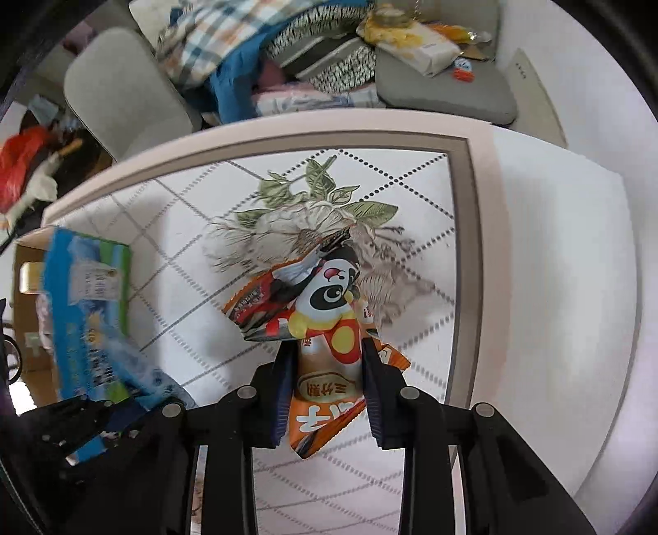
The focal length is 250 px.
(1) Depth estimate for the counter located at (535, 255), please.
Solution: 155 mm.
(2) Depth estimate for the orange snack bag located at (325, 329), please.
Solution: 96 mm.
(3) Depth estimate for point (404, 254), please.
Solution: 173 mm.
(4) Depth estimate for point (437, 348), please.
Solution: 166 mm.
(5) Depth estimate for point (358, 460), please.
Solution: 171 mm.
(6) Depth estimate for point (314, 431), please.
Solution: 91 mm.
